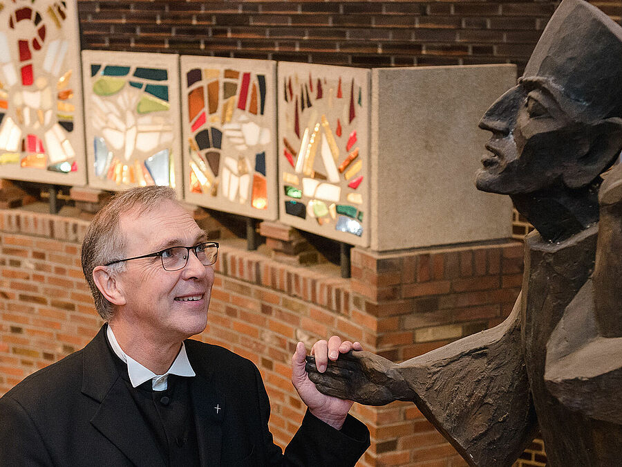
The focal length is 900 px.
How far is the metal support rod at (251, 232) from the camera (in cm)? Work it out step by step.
Opposite edges: (250, 218), (252, 250)
Physical span ≈ 18.0 cm
Span in pixels = √((252 - 250)² + (250 - 218)²) = 32 px
Distance from the camera = focal length · physical span / span in pixels = 900 · 18.0 / 32 = 506.2 cm
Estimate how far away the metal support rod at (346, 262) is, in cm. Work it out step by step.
Opposite edges: (345, 243), (345, 278)
Physical span ≈ 17.0 cm
Span in pixels = 278 - 243 = 35 px
Distance from the camera = focal length · physical span / span in pixels = 900 · 17.0 / 35 = 437.1 cm
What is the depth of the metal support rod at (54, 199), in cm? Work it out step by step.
Opposite edges: (54, 185), (55, 214)
Physical span ≈ 18.7 cm
Span in pixels = √((55 - 54)² + (214 - 185)²) = 29 px
Distance from the camera = focal length · physical span / span in pixels = 900 · 18.7 / 29 = 580.3 cm
